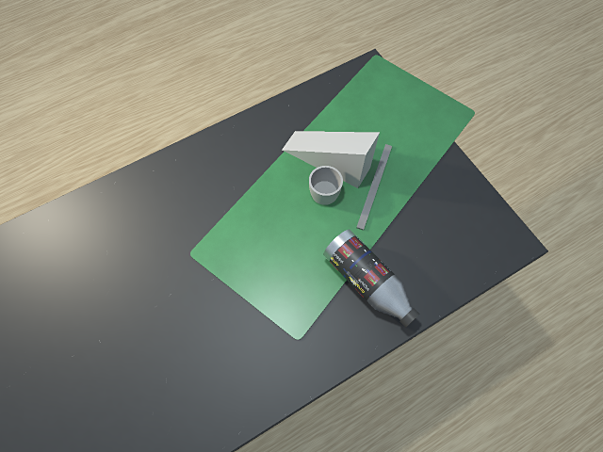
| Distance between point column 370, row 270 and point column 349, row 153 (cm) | 19.4 |
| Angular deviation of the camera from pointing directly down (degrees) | 24 |
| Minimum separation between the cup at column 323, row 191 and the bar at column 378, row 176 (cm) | 4.8 |
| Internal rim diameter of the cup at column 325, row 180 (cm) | 5.1 |
